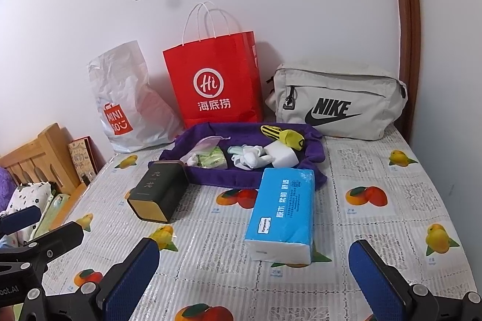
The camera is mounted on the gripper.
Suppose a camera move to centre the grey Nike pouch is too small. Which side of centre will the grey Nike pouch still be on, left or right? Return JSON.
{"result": "right"}
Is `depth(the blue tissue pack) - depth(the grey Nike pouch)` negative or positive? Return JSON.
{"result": "negative"}
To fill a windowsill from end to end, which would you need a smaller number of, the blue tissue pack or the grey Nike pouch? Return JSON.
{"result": "the grey Nike pouch"}
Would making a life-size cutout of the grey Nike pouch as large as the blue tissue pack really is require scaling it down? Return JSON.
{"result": "yes"}
